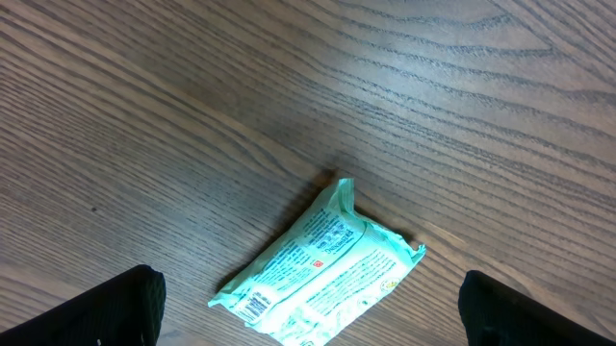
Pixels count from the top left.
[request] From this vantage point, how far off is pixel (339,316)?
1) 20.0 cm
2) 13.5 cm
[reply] 1)
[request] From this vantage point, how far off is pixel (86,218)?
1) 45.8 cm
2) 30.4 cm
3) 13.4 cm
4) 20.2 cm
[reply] 4)
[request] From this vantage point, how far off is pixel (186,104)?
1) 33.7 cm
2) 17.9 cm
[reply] 2)
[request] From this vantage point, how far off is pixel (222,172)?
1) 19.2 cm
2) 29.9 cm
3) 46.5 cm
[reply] 1)
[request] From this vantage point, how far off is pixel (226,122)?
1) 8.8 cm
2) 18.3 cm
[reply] 2)
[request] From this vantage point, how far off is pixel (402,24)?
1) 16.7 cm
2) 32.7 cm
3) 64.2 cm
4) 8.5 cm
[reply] 1)
